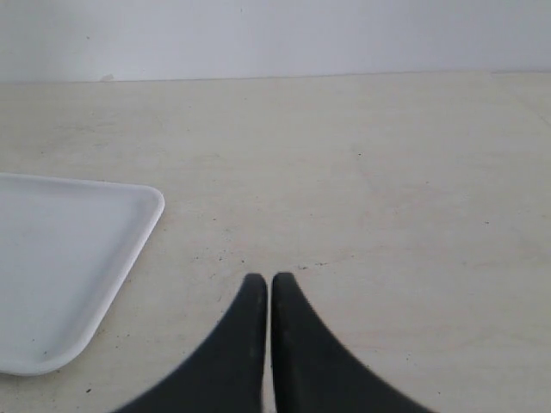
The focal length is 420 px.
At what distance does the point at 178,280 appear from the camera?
0.335m

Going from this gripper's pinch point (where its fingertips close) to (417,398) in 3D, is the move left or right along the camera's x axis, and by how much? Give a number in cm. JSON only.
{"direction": "right", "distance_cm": 8.7}

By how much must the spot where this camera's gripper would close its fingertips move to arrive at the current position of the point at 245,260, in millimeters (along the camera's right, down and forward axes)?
(-23, 28, 230)

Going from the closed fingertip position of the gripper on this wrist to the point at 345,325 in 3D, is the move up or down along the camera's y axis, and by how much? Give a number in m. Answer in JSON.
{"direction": "down", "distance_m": 0.065}

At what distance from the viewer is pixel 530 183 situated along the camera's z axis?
42.9cm

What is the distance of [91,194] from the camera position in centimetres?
41.7

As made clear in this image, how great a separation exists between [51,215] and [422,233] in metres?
0.337

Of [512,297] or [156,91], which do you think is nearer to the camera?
[512,297]

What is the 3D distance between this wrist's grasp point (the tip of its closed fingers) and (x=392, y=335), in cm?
20.3

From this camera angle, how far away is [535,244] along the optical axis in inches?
14.21

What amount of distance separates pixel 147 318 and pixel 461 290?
0.234 metres

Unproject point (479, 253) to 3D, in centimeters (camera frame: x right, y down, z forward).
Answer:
(17.0, 5.4, 35.4)

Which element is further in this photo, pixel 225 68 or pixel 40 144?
pixel 225 68

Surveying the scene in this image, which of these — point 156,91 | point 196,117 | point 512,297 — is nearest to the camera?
point 512,297

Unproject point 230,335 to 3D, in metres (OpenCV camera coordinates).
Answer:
(-0.009, 0.029, 0.083)

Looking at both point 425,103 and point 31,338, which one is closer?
point 31,338

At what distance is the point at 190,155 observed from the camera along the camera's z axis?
0.479 m

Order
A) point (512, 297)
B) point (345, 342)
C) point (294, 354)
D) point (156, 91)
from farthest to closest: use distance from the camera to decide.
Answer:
point (156, 91) > point (512, 297) > point (345, 342) > point (294, 354)

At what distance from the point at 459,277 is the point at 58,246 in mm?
329

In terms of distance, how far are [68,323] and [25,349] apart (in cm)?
3.0

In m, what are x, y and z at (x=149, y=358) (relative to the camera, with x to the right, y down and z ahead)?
(-0.083, 0.112, 0.283)

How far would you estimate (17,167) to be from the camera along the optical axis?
46.4 centimetres

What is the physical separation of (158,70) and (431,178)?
430 mm

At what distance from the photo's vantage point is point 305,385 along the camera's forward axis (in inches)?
2.58

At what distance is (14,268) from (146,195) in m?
0.123

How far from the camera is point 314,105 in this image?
577 mm

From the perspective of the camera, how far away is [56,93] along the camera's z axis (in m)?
0.616
